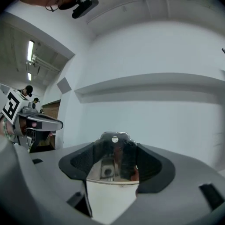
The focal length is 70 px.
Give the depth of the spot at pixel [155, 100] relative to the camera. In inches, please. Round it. 20 inches
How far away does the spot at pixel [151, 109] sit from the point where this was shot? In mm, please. 520 millimeters
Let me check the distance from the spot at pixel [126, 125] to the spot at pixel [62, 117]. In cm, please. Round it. 92 centimeters
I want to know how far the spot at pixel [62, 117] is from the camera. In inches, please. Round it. 34 inches
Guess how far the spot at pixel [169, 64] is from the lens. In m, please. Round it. 0.34 meters
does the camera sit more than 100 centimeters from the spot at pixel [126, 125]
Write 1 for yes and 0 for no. 0
